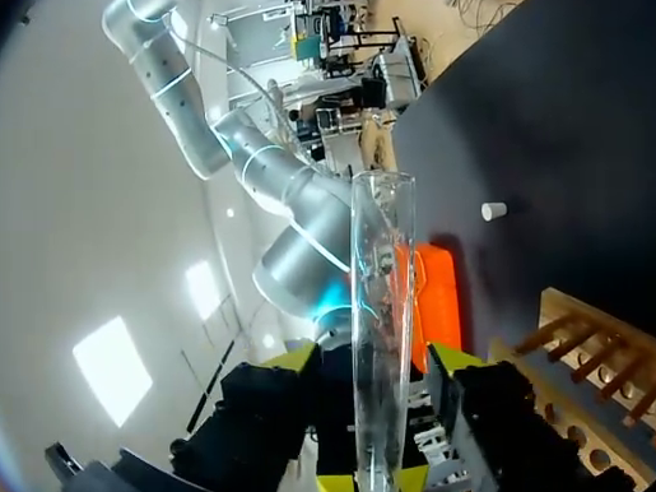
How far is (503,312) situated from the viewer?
313 millimetres

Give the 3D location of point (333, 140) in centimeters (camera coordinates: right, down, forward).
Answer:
(5.4, -204.1, 500.3)

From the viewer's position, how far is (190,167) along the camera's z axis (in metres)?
3.274

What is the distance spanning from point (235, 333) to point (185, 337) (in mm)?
1290

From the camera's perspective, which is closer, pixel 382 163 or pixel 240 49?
pixel 382 163

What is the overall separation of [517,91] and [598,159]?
0.379 ft

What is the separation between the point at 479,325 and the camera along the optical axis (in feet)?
1.284

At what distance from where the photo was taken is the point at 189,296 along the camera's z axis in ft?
8.814

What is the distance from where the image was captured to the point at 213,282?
336.3 cm

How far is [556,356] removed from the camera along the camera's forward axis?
138mm

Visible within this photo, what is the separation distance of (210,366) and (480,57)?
3263 mm

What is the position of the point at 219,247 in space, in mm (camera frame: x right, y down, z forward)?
(-1588, 30, 3732)

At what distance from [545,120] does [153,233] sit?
9.331 feet

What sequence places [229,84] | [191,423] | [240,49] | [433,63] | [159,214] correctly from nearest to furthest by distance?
1. [433,63]
2. [191,423]
3. [159,214]
4. [240,49]
5. [229,84]

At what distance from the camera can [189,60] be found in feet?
10.099

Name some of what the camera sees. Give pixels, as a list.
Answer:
- test tube (384,309)

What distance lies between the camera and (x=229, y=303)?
3753mm

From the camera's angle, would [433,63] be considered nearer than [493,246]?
No
